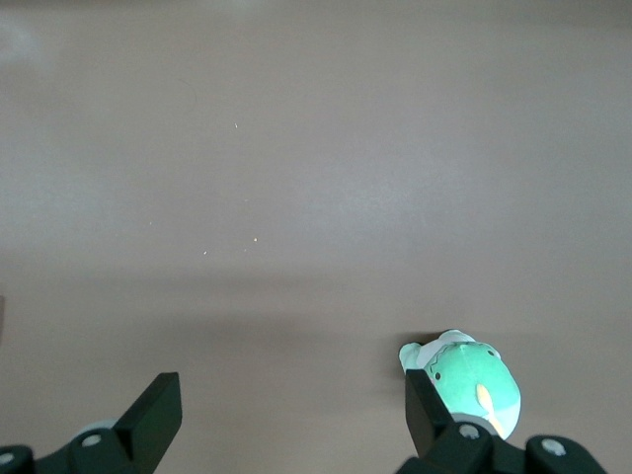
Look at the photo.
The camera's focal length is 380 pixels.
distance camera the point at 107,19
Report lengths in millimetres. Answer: The point at 107,19 sits about 593 millimetres away.
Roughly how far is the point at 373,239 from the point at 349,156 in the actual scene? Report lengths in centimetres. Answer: Close to 13.3 centimetres.
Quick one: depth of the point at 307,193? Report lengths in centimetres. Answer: Roughly 59.3 centimetres from the viewpoint.
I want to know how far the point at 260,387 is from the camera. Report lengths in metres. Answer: Approximately 0.602 metres.
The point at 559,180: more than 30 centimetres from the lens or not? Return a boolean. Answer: True
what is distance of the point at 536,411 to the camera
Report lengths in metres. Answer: 0.587 metres or so.
